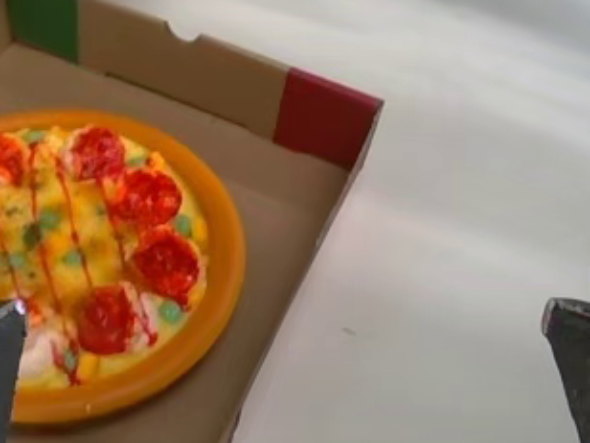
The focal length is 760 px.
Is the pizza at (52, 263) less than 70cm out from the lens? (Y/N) Y.
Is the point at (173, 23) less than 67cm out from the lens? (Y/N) Y.
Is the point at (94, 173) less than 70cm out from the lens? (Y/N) Y.
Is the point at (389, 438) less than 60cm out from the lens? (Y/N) Y.
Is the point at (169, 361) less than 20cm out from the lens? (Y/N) N.
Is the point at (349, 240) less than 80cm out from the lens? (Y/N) Y.
